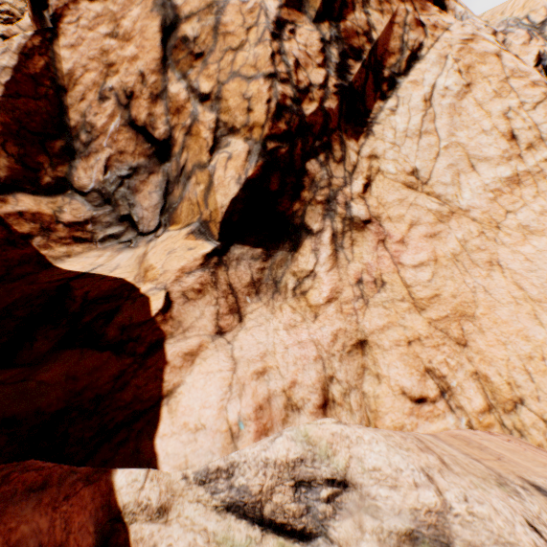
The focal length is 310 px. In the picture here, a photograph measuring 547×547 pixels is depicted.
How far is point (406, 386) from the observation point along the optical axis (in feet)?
27.8

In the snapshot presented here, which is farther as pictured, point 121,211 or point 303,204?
point 121,211

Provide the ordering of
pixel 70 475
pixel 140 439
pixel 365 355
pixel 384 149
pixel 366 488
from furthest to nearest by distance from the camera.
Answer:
pixel 384 149 > pixel 365 355 > pixel 140 439 > pixel 366 488 > pixel 70 475

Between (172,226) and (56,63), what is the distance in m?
8.56

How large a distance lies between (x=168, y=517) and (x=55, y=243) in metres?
10.3

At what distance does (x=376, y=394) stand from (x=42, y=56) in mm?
17831

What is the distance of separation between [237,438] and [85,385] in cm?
344

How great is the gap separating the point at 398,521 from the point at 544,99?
17.0 meters

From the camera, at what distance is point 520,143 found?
12.5 m

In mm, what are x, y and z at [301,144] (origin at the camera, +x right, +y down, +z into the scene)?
(976, -4491, 10841)

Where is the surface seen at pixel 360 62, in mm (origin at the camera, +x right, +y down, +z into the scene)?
(3364, -8088, 12030)

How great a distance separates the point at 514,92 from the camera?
1313 centimetres

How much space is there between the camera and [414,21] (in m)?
13.4

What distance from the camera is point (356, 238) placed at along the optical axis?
10.7 meters

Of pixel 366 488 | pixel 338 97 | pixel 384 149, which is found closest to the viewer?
pixel 366 488

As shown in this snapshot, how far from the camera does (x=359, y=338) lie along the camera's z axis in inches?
360

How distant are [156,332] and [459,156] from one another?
13.0 meters

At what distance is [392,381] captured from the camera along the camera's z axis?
337 inches

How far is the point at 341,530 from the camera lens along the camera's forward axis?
4.61 m

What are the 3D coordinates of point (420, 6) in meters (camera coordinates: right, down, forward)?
(6.55, -11.89, 13.99)

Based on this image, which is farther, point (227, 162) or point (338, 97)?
point (338, 97)

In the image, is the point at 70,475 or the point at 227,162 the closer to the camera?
the point at 70,475

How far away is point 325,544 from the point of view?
4701mm
